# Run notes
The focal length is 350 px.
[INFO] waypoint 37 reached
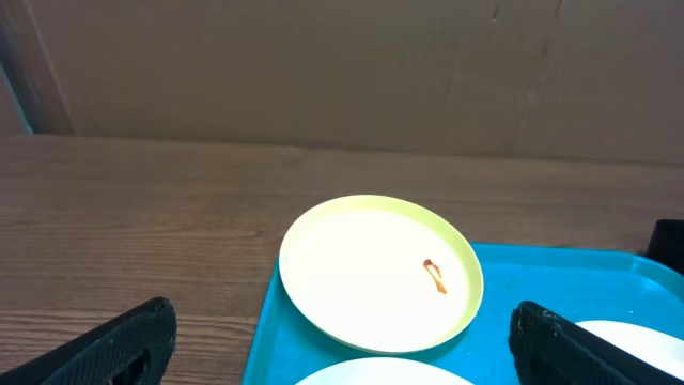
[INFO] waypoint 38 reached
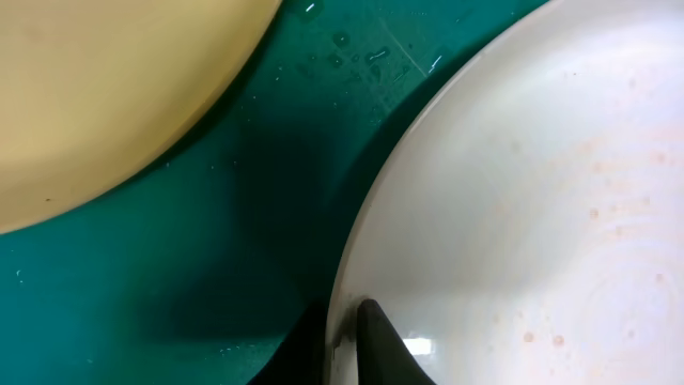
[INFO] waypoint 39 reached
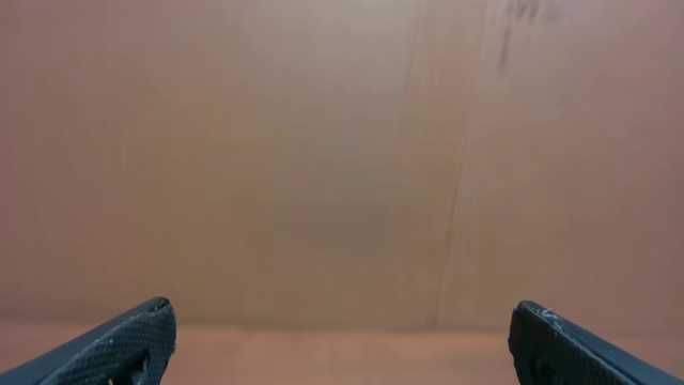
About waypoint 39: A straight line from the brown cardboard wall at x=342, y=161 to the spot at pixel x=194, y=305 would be 14 in long.
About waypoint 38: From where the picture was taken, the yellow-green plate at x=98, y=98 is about 3 in away.
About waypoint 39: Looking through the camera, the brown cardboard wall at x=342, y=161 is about 24 in away.
